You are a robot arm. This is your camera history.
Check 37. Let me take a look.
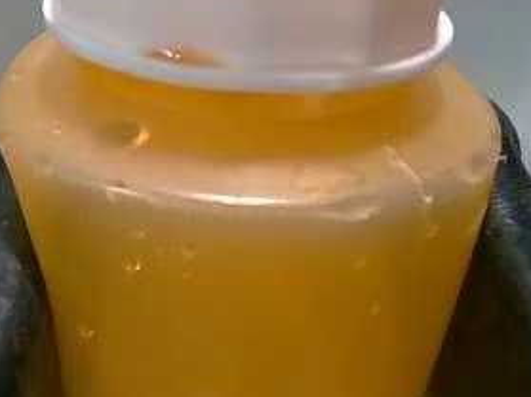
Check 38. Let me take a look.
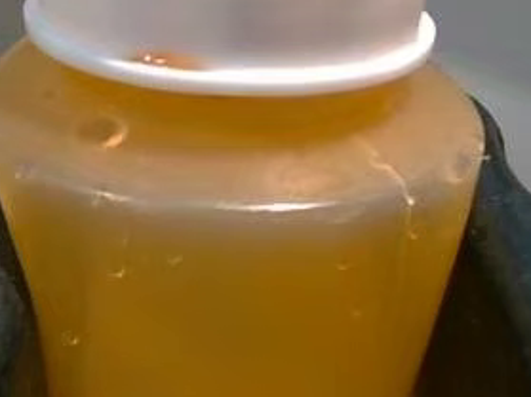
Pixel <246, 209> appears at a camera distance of 5.7cm.
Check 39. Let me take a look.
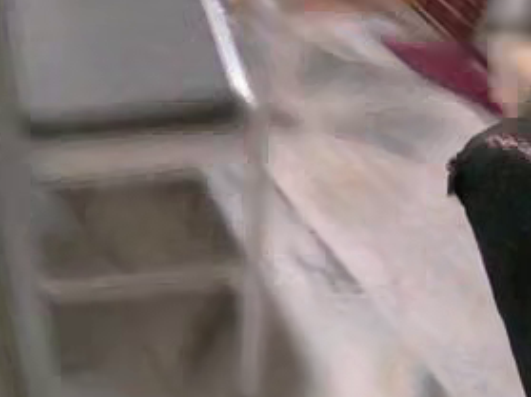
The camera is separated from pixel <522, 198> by 9.1cm.
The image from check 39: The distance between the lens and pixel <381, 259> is 111.9cm.
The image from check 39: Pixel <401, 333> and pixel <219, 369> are 24.6cm apart.
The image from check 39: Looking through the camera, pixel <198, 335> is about 99.4cm away.
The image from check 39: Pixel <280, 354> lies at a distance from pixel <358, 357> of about 9.9cm.
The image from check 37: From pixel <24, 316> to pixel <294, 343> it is 2.2cm.
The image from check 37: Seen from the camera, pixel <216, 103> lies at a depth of 6.0cm.
